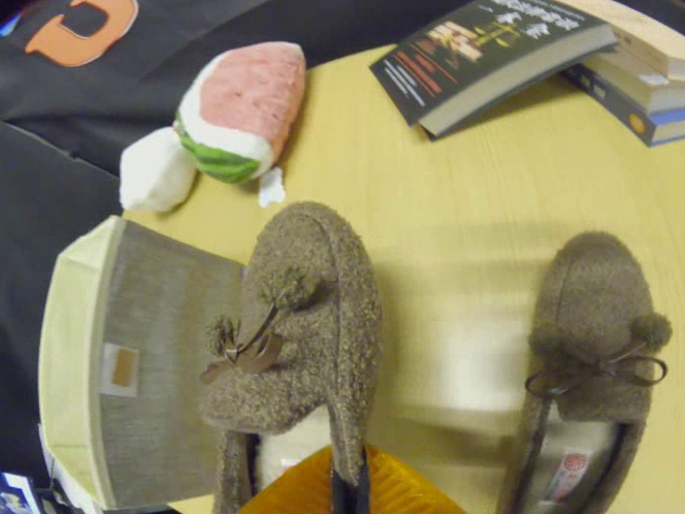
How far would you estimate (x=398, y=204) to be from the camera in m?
0.305

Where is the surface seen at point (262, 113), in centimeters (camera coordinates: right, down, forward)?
(-9.4, -19.7, 34.9)

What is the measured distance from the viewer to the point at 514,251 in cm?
23.7

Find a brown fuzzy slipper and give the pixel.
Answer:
[297,338]

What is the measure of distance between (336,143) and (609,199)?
30.4cm

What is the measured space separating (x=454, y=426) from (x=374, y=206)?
0.231 meters

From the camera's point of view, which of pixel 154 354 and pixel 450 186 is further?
pixel 450 186

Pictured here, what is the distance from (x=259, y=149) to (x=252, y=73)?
0.147 meters

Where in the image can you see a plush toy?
[230, 121]

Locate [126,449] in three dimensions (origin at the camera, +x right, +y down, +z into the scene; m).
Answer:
(-0.163, 0.150, 0.161)

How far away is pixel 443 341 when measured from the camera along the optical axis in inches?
9.11

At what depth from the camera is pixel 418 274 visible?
265 millimetres

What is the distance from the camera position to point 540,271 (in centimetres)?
22.0

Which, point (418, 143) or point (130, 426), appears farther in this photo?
point (418, 143)

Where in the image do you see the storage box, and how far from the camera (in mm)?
(137, 368), 200 mm

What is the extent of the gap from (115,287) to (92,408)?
0.102 meters

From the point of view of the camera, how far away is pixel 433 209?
0.938 ft

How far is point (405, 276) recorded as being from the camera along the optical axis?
26.9 centimetres

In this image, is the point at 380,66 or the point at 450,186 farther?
the point at 380,66

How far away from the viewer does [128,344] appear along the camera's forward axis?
200 millimetres

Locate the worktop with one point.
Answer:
(478, 234)
